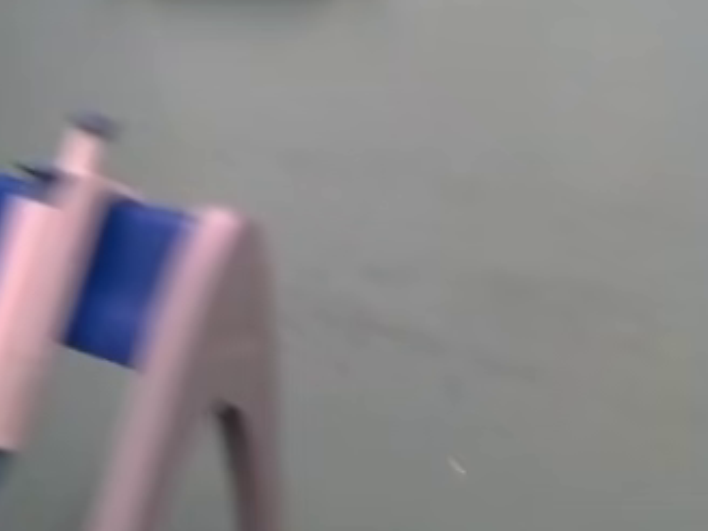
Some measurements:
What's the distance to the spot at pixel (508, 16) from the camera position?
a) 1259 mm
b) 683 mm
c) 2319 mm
b
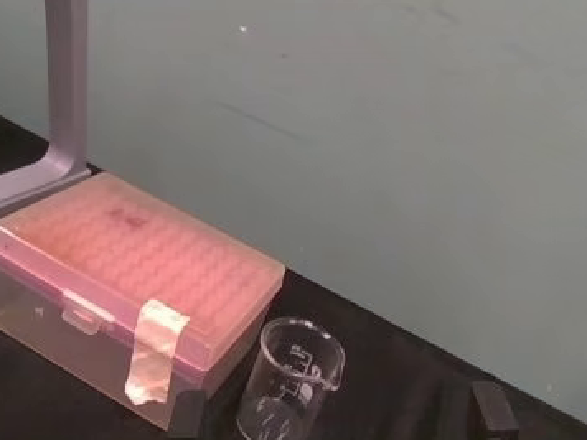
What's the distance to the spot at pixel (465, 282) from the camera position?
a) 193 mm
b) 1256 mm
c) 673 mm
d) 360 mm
c
